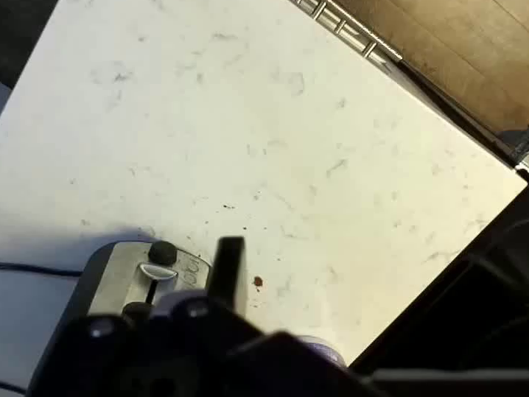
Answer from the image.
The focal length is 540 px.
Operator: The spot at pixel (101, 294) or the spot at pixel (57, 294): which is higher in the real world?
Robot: the spot at pixel (101, 294)
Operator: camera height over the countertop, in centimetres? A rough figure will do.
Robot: 51cm
